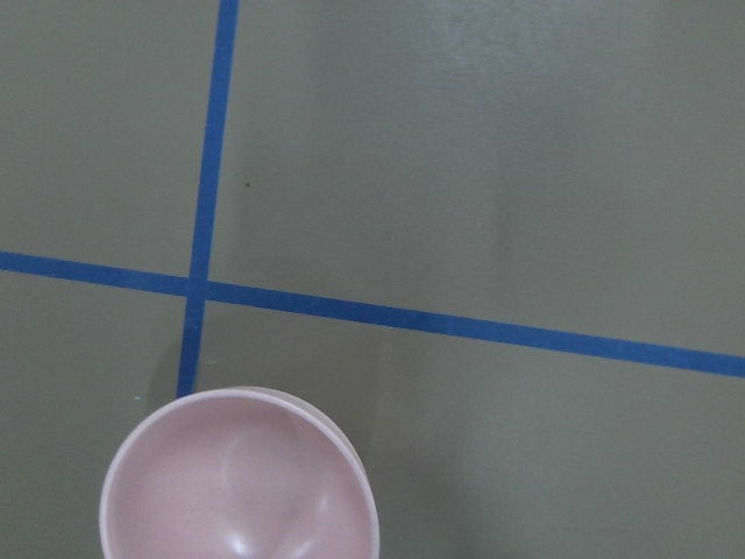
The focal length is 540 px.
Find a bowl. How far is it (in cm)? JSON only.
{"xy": [231, 472], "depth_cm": 25.2}
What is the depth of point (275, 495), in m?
0.255
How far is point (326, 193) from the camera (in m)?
0.281
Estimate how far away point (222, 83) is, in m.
0.281
